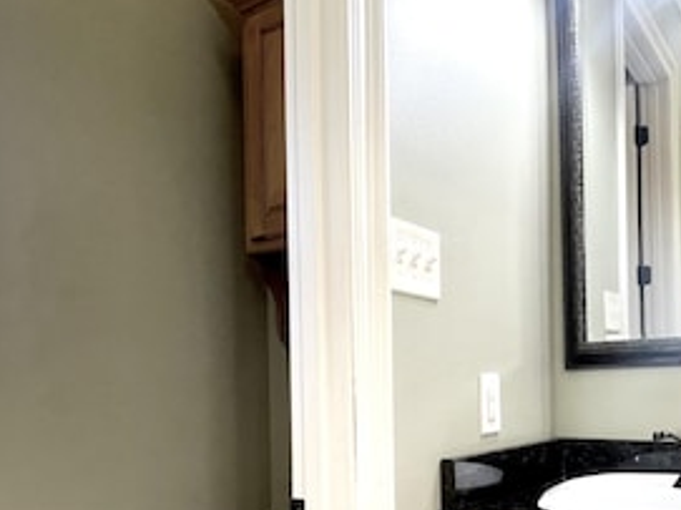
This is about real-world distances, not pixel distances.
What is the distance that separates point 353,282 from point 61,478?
113 centimetres

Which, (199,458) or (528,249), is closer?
(528,249)

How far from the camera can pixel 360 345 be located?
38.4 inches

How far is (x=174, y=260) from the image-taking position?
2.03 meters

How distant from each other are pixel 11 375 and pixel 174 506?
60 cm

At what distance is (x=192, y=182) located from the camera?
2.12m

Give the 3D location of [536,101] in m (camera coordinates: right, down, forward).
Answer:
(0.48, -0.35, 1.60)

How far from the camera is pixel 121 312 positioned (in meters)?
1.87

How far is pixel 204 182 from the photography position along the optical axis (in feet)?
7.07

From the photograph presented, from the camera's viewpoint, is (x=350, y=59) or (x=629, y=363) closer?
(x=350, y=59)

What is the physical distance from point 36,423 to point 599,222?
4.87 feet

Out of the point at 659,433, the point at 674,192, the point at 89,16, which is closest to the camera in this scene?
the point at 659,433

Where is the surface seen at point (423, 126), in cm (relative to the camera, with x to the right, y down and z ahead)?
(16, -21, 119)

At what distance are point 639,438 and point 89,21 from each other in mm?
1789

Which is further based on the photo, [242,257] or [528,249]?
[242,257]

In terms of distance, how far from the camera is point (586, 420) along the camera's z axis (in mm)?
1436

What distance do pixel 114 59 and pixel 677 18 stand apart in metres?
1.46

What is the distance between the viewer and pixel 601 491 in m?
1.10

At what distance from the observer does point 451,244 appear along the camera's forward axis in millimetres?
1224

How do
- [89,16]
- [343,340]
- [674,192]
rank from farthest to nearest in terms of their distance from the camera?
[89,16]
[674,192]
[343,340]

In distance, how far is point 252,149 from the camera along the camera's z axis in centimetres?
201

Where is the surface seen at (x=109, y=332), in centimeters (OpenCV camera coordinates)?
(-63, 24, 183)

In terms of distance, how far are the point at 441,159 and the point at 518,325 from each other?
437 mm
